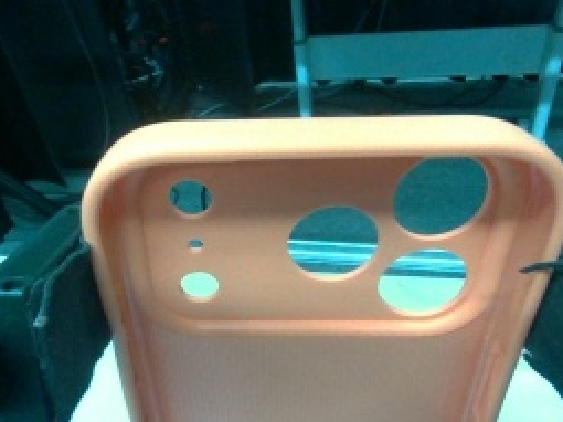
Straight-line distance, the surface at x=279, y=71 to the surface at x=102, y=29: 0.9 m.
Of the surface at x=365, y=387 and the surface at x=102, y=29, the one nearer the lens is the surface at x=365, y=387.
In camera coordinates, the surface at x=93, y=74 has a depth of 1.3 m.
